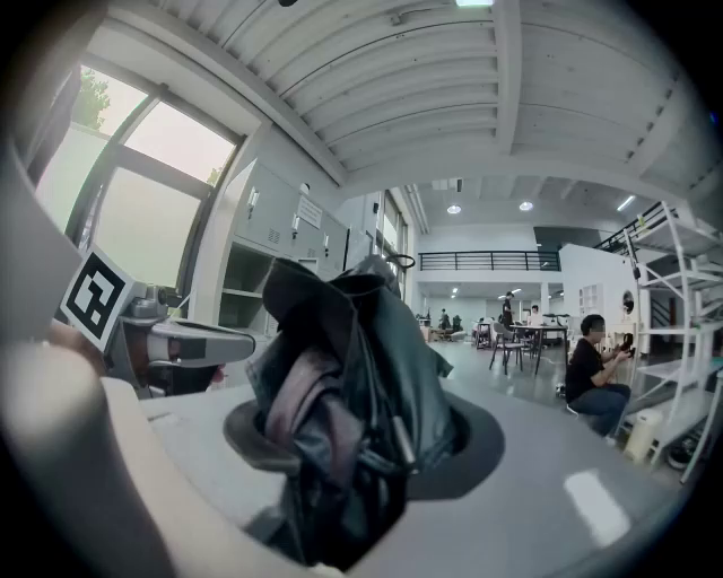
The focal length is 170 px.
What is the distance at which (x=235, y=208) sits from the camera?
0.641 m

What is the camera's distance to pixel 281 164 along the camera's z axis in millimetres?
1298

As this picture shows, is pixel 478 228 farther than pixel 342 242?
Yes

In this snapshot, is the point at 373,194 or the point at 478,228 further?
the point at 478,228

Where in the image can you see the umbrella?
[351, 378]

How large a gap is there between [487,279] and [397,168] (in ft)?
16.430

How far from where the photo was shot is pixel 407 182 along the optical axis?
171.5cm

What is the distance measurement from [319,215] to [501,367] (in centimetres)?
329.3

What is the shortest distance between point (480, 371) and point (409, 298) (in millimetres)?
3556

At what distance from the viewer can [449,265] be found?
217.50 inches

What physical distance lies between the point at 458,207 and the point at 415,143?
14.233 feet

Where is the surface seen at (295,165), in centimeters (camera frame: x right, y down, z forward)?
(-66.9, -124.1, 142.4)

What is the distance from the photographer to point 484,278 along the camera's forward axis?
4.932m

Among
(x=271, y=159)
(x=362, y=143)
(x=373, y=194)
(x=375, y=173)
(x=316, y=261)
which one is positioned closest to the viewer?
(x=316, y=261)

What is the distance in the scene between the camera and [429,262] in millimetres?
5854

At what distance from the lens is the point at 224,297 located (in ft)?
3.041

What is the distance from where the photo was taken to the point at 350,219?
7.662 feet

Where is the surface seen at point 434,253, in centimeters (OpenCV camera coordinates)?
(257.6, -128.0, 576.3)
